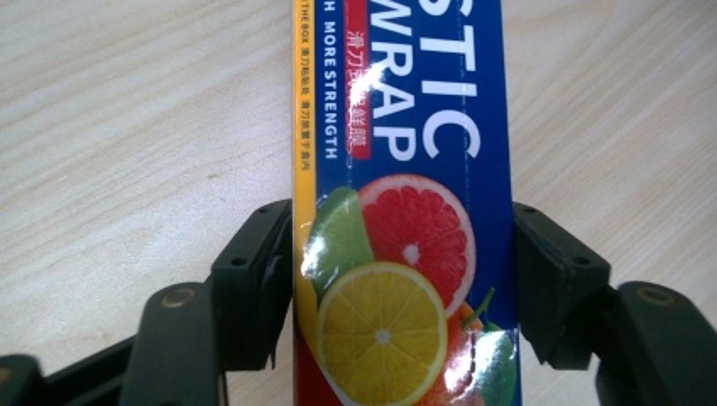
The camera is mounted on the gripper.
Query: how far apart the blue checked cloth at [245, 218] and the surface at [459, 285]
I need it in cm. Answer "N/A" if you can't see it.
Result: N/A
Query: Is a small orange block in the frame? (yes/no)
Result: No
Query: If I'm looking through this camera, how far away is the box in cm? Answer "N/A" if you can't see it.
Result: 7.5
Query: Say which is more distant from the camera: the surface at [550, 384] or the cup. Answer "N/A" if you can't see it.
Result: N/A
